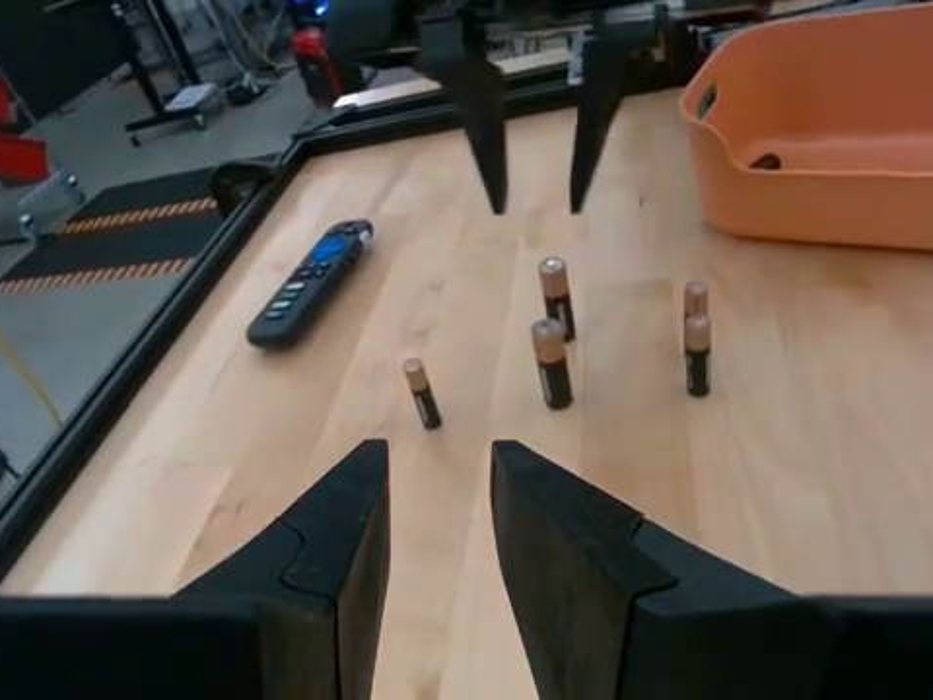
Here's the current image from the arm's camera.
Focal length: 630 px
**Give me the side offset to the black remote, measured from the fingertips. (in cm)**
left: 8 cm

**For alignment with the orange tray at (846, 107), how should the TCP move across and up or down in its own frame? (in cm)**
right: 27 cm, up: 7 cm

**How far in the gripper's pointing direction does the orange tray lie beyond the fingertips? (in cm)**
around 32 cm

**How far forward of the tool tip is the dark battery at (698, 321), along the tool axis? (in cm)**
around 16 cm

**Distance of the black-and-copper battery at (549, 329) from the gripper fingertips? (in cm)**
around 19 cm

